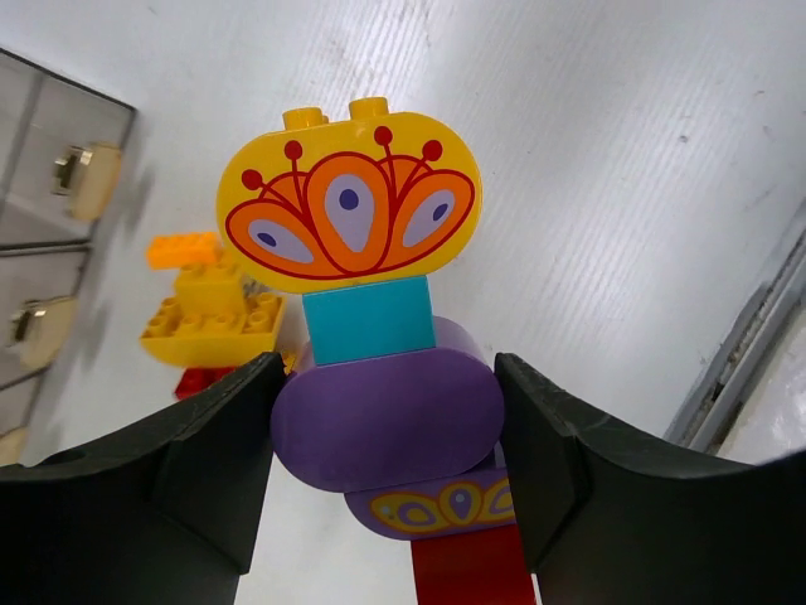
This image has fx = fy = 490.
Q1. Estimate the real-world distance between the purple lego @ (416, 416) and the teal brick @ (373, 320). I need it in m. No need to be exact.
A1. ~0.03 metres

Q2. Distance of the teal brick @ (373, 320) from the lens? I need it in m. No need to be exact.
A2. The teal brick @ (373, 320) sits about 0.12 metres away.

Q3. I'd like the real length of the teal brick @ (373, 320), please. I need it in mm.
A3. Somewhere around 31 millimetres.

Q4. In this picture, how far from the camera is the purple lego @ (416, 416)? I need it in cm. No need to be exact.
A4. The purple lego @ (416, 416) sits about 13 centimetres away.

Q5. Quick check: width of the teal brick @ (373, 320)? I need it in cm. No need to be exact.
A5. About 2 centimetres.

